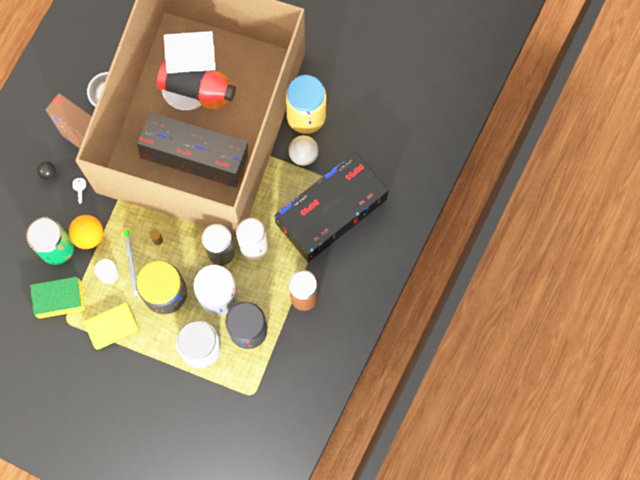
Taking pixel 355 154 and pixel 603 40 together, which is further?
pixel 603 40

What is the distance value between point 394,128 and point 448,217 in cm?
91.2

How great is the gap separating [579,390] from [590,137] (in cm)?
68.8

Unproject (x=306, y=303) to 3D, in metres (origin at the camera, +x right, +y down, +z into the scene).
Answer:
(-0.025, 0.117, 2.344)

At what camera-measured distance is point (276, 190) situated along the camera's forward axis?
2475 millimetres

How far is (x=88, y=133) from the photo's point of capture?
2.271 m

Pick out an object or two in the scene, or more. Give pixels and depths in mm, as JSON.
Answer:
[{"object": "box", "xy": [331, 206], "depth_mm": 2394}]

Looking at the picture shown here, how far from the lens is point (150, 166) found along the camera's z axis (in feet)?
8.143

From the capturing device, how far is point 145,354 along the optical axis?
7.882 feet

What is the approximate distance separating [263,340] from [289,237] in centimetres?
20.3

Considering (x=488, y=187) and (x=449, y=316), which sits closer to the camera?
(x=449, y=316)

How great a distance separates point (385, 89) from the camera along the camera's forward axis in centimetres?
252.5

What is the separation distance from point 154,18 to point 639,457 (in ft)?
5.553

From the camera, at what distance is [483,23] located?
8.391 ft

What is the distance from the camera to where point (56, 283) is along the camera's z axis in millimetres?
2391

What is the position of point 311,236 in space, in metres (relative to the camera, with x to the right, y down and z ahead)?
(-0.016, -0.007, 2.381)

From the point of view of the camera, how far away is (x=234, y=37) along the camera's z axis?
8.342ft

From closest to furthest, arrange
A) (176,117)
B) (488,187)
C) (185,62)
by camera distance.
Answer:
(185,62)
(176,117)
(488,187)
